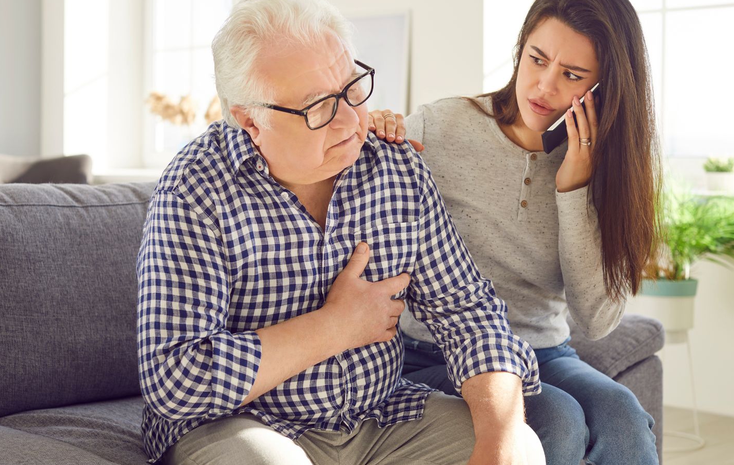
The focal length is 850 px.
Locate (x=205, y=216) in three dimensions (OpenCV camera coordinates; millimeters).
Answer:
(-252, -24, 1335)

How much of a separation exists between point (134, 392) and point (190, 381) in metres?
0.68

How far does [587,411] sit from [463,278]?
1.18ft

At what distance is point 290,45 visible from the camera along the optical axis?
1.38 meters

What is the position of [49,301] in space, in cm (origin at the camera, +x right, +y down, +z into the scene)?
(-63, 14, 169)

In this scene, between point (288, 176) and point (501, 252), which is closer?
point (288, 176)

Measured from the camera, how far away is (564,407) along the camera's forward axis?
4.96 ft

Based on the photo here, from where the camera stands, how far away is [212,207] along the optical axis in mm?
1346

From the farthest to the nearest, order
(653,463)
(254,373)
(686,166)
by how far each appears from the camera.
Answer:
(686,166) → (653,463) → (254,373)

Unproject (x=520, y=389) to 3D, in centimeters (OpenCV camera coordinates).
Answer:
(25, 26, 141)

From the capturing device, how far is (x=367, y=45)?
13.1 feet

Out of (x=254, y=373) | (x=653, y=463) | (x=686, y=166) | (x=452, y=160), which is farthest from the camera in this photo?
(x=686, y=166)

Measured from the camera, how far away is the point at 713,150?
354cm

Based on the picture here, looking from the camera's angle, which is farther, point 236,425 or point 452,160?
point 452,160

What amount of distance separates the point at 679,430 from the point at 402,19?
2.11 m

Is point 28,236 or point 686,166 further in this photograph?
point 686,166

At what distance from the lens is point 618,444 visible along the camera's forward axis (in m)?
1.52

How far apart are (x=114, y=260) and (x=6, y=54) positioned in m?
4.19

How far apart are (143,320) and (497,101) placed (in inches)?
36.9

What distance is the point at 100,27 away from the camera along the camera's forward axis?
5.48 metres

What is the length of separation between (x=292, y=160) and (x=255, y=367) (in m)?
0.35

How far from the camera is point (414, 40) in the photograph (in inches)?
152

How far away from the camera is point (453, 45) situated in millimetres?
3719
